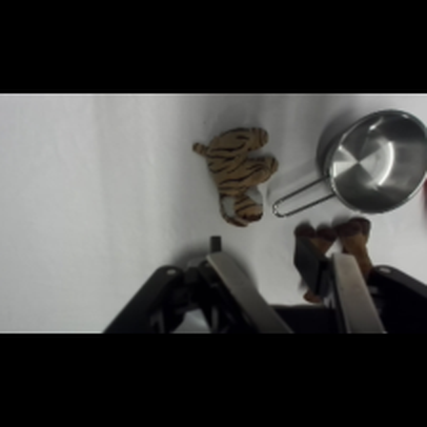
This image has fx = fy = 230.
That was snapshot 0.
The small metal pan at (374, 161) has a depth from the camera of fourteen inches.
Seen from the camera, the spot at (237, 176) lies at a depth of twelve inches.
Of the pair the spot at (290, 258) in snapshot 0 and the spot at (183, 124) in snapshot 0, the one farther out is the spot at (290, 258) in snapshot 0.
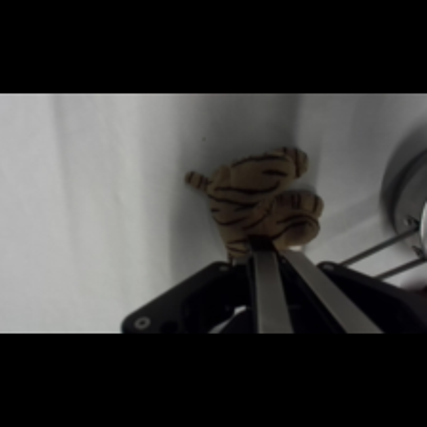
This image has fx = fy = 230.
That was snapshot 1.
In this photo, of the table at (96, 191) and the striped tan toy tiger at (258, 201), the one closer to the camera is the striped tan toy tiger.
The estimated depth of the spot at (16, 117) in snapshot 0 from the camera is thirteen inches.
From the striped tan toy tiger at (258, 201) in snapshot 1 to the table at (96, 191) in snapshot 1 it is six inches.
